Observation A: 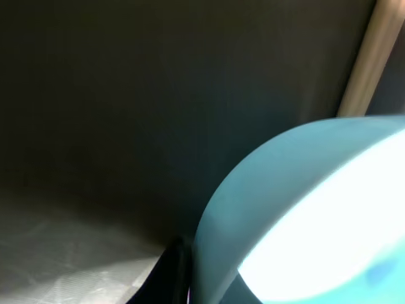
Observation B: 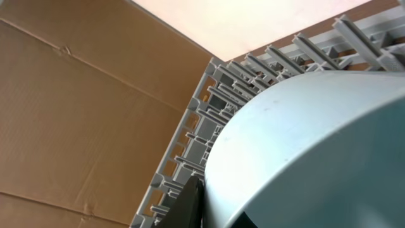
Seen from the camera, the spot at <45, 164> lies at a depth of 20.8 inches.
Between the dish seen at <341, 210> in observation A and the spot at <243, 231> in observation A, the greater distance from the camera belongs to the dish seen at <341, 210> in observation A.
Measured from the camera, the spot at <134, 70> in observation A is 2.5 inches away.
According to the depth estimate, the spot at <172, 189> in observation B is 17.7 inches from the camera.
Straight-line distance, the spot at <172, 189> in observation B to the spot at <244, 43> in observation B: 16.3 inches.
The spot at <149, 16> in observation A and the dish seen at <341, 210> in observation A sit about 3.5 inches from each other.
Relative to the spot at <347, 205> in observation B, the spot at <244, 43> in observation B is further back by 17.6 inches.
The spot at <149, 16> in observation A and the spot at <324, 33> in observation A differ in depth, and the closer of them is the spot at <149, 16> in observation A.
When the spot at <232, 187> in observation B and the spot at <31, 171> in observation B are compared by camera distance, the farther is the spot at <31, 171> in observation B.
